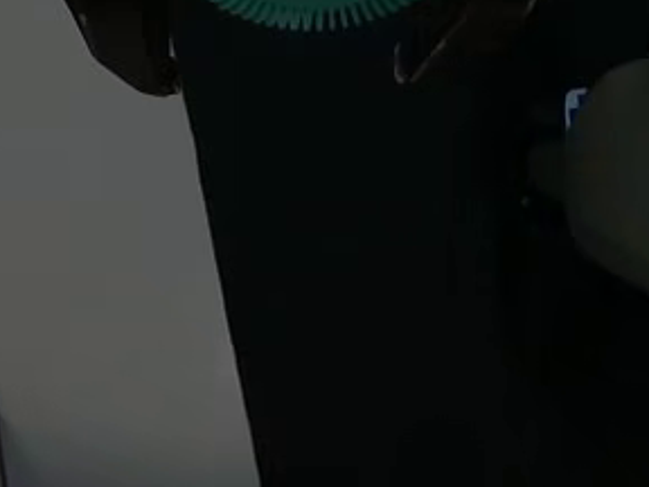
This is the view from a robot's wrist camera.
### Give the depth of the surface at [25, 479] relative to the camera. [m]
I'd estimate 0.676 m.

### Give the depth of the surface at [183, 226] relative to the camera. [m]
I'd estimate 0.685 m.

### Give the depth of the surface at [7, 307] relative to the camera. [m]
I'd estimate 0.699 m.

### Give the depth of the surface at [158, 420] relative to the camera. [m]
I'd estimate 0.669 m.

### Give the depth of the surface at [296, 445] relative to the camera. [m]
I'd estimate 0.636 m.

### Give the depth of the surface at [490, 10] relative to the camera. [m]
I'd estimate 0.087 m.

